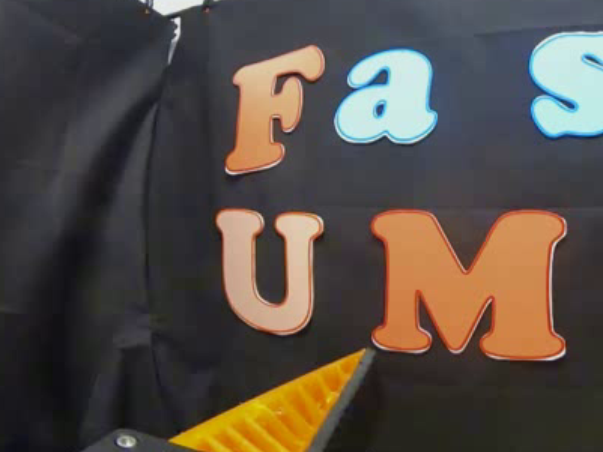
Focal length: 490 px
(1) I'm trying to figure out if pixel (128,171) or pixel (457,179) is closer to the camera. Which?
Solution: pixel (457,179)
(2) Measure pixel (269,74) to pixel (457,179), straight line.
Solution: 0.64 m
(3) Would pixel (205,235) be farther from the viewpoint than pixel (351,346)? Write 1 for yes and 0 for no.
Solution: 1
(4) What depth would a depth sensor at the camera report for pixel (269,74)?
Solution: 1.27 m
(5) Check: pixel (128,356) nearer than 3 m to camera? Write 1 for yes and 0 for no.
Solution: 1
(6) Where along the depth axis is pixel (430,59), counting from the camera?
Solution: 1.01 m
